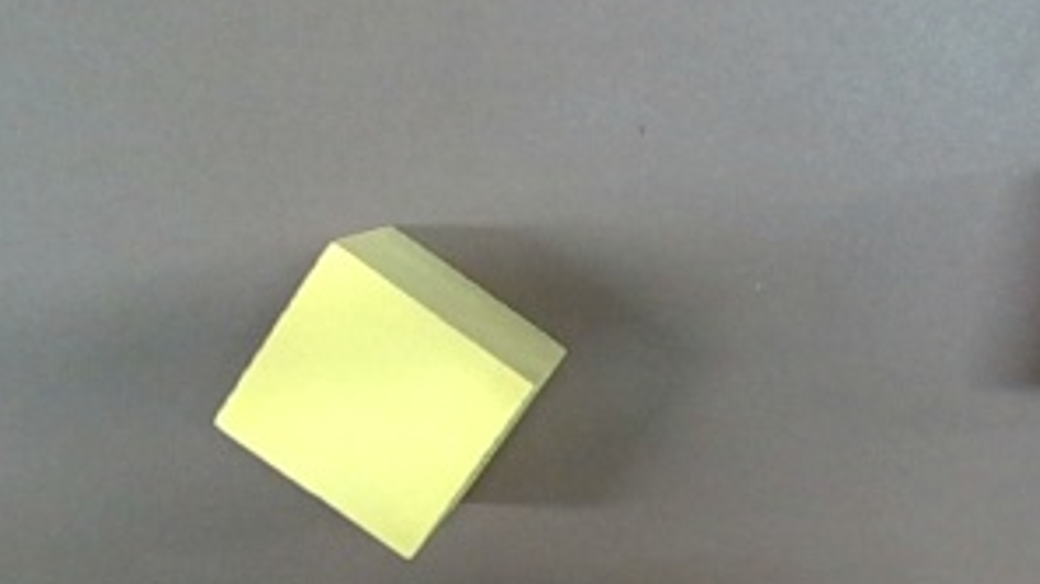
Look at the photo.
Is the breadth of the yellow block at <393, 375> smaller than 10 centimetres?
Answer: Yes
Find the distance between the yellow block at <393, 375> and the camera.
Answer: The yellow block at <393, 375> sits about 0.349 metres away.
